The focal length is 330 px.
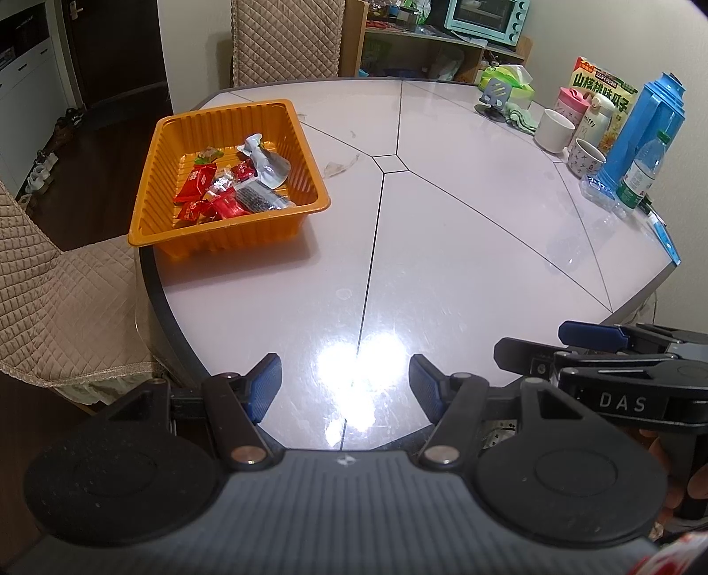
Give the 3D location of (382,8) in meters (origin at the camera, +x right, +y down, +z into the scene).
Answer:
(0.154, -1.135, 1.024)

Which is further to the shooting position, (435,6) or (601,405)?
(435,6)

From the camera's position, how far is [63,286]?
0.653 meters

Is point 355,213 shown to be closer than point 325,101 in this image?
Yes

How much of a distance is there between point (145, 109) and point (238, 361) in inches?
102.23

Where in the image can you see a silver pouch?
(266,162)

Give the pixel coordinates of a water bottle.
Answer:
[642, 173]

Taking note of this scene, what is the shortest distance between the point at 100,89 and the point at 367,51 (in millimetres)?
2498

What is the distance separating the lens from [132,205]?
54.46 inches

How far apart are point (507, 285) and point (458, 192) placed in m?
0.175

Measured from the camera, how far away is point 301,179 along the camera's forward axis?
38.8cm

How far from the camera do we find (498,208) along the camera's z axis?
47.7cm

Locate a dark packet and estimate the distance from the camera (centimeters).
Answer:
[261,199], 38.7 centimeters

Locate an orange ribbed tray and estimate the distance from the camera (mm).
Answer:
[146, 195], 323 mm

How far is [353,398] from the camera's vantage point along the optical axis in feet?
0.958

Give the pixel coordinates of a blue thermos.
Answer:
(642, 133)

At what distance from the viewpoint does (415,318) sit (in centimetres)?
34.8

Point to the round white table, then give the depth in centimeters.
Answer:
[443,221], 44.0 centimeters

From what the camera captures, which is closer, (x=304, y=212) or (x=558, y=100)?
(x=304, y=212)

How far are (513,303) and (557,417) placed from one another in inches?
13.28

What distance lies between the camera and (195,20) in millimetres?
970

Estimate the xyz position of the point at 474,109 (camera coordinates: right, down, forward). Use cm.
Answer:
(32.5, -43.0, 70.6)

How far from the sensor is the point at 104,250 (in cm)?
73.6
